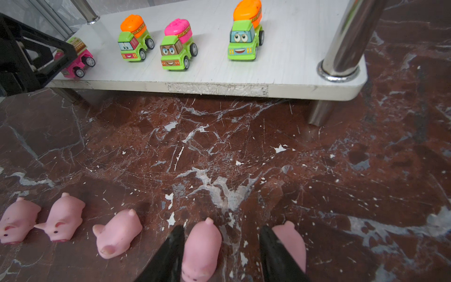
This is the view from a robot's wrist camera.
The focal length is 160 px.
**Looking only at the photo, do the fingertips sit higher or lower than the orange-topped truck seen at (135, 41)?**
In the photo, the fingertips appear lower than the orange-topped truck seen at (135, 41).

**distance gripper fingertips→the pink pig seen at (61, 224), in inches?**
Around 7.7 in, I'd say.

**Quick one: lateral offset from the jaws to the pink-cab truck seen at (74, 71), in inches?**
8.3 in left to line up with the pink-cab truck seen at (74, 71).

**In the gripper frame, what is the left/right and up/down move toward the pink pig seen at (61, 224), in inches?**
To line the gripper up with the pink pig seen at (61, 224) in its own frame, it should move 6.9 in left and 2.7 in down.

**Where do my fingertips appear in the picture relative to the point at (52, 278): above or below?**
The fingertips appear above the point at (52, 278) in the picture.

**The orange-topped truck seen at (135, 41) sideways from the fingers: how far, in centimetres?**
Roughly 10.6 cm left.

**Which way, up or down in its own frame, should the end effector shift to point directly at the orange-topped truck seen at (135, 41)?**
To aim directly at the orange-topped truck seen at (135, 41), the end effector must shift, in its own frame, up.

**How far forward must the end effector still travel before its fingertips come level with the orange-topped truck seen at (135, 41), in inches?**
The orange-topped truck seen at (135, 41) is 7.0 in ahead.

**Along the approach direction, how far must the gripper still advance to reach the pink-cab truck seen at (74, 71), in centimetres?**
The pink-cab truck seen at (74, 71) is 19.5 cm ahead.

